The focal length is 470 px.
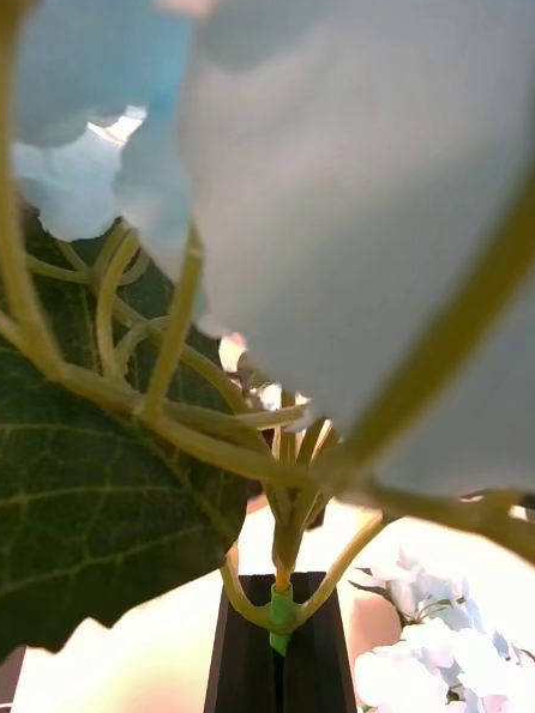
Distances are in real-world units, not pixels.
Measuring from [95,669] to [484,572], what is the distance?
16.58 inches

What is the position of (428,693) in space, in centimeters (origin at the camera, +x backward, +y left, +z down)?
(-28.4, -9.8, 20.5)

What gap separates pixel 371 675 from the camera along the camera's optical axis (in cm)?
30.8

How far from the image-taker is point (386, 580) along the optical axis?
379mm

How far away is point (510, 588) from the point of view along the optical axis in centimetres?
42.4

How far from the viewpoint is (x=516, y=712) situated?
1.008 ft

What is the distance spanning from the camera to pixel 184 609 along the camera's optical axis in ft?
1.780

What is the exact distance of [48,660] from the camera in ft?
1.795

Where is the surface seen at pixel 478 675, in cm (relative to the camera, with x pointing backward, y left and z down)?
(-29.0, -13.0, 19.8)

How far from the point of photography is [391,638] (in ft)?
1.384

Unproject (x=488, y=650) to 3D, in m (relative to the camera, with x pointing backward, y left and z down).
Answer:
(-0.304, -0.144, 0.192)

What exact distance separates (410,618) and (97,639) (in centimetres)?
38.3

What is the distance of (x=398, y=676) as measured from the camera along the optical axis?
0.297 m

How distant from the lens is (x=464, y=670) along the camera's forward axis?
0.292 meters
